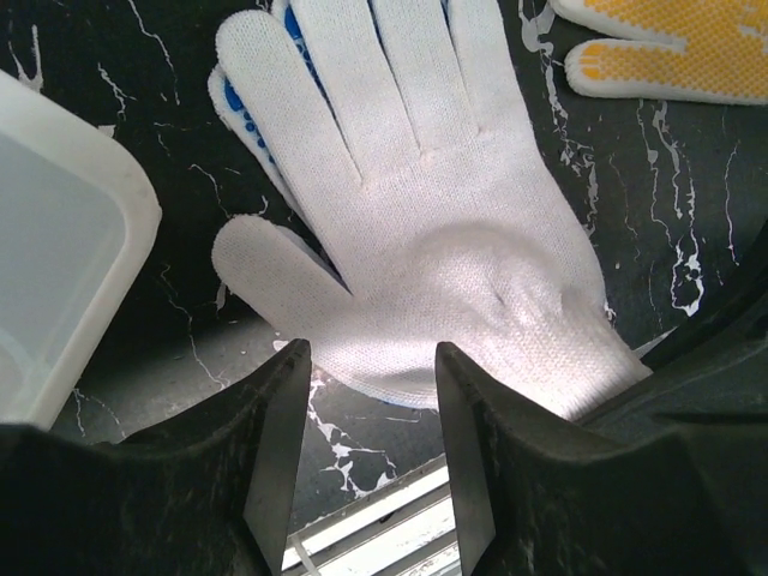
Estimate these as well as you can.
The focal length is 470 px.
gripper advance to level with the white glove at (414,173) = 7.3 cm
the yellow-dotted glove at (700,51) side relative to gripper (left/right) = Right
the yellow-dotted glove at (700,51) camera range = 23.4 cm
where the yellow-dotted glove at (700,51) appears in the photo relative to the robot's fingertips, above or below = Above
